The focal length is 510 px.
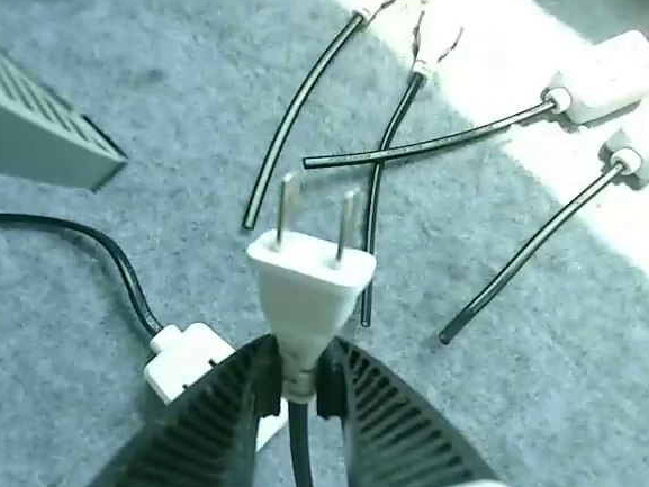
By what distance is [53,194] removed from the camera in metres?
0.216

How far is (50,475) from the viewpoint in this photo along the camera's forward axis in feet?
0.599

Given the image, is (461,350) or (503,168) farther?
(503,168)

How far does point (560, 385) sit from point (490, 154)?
0.105m

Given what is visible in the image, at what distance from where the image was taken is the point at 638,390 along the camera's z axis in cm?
20.5

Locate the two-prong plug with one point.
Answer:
(305, 283)

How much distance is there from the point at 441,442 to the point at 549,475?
0.436 feet

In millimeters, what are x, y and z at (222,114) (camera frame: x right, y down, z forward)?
(-46, -58, 232)

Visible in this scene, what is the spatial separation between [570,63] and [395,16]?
0.285ft

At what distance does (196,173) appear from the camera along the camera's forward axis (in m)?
0.222

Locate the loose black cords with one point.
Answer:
(290,115)

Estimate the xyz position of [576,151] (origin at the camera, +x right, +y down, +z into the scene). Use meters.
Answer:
(0.119, -0.044, 0.238)

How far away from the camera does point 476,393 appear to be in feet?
0.655

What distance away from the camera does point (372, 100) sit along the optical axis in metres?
0.239

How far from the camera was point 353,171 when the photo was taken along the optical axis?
8.94 inches

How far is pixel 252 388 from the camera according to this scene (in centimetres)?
10.4

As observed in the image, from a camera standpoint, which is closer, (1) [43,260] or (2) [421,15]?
(1) [43,260]

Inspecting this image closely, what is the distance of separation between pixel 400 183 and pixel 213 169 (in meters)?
0.083
